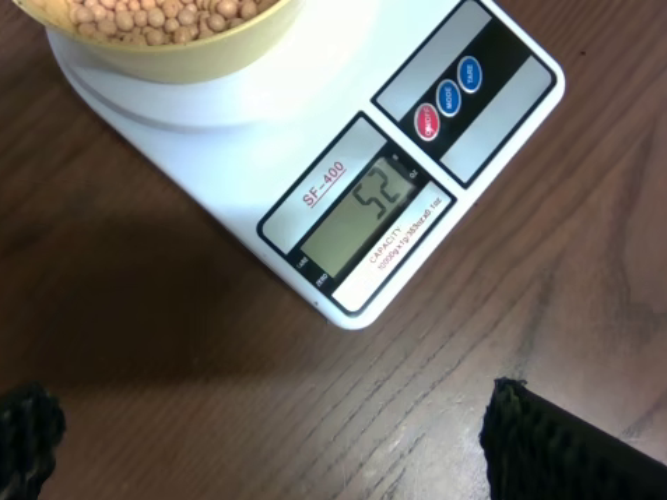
To centre the bowl @ [193, 62] in the next shot, should the wrist yaw right or left?
left

In a left-right mirrored copy of this photo, which side shows the bowl @ [193, 62], left or right?
right

